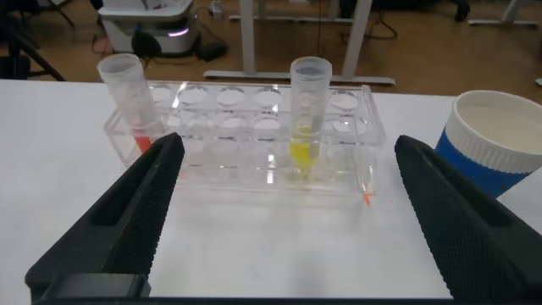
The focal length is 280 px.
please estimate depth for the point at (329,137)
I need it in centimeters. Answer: 23.0 centimeters.
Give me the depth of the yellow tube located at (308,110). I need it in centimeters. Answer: 21.3 centimeters.
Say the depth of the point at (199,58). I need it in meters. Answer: 1.899 meters.
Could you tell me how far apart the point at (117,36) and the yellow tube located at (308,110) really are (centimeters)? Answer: 211.6 centimeters.
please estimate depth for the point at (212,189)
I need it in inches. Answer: 10.9 inches.
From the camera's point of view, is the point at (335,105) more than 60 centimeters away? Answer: No.
